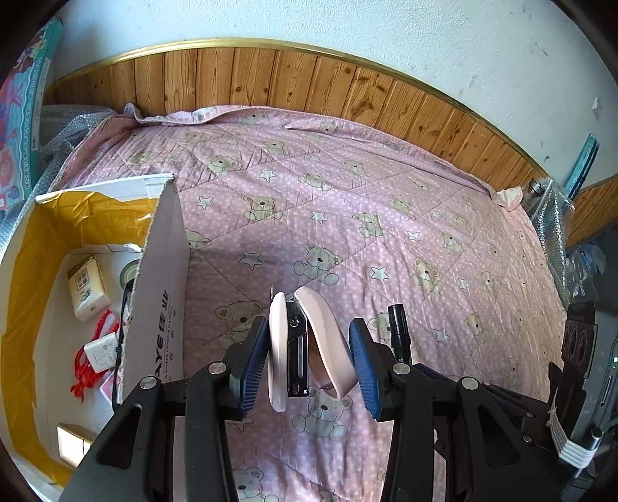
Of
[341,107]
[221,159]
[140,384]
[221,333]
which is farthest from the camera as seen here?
[341,107]

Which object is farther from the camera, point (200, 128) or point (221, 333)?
point (200, 128)

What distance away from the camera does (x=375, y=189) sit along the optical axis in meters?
0.46

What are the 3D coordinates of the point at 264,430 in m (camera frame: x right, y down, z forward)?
(-0.044, 0.166, 0.187)

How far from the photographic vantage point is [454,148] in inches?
21.62

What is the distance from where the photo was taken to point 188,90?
414 mm

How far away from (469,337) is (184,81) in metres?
0.79

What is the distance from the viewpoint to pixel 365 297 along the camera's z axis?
0.30 meters

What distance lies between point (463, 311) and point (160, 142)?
0.68 metres

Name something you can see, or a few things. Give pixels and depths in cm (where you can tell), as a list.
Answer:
- cardboard box [162, 294]: 16.6 cm
- wooden headboard [270, 77]: 41.9 cm
- quilt [348, 216]: 39.0 cm
- tissue pack [87, 288]
- white charger [101, 352]
- pink stapler [313, 344]: 10.9 cm

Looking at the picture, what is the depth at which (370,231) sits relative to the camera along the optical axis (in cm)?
37.4

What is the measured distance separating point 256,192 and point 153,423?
14.53 inches

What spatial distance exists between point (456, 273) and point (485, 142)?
49.8cm

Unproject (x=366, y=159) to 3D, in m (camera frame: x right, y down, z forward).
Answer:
(0.139, -0.246, 0.521)

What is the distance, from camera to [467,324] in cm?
31.1

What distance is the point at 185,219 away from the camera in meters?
0.31

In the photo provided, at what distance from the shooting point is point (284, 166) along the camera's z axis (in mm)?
430

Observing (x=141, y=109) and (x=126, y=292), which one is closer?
(x=126, y=292)
